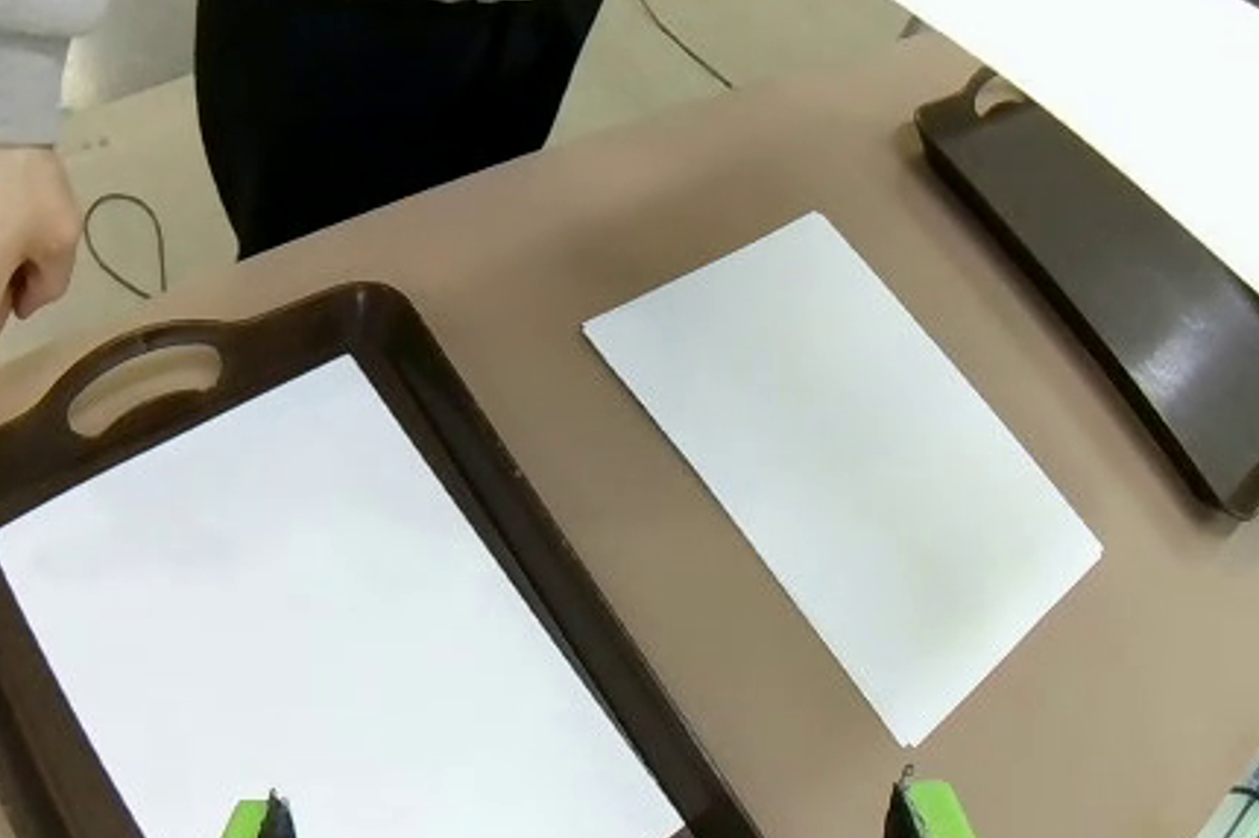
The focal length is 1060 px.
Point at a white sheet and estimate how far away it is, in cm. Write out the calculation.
Location: (876, 484)
Endpoints: (710, 265), (1006, 652)
Apparent span = √((1006 - 710)² + (652 - 265)²) = 487 px
Physical span ≈ 29.5 cm
Distance from the camera = focal length · physical span / apparent span = 1060 · 29.5 / 487 = 64.2 cm
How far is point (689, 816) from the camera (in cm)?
48.2
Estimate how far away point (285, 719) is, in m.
0.46
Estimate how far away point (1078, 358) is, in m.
0.70
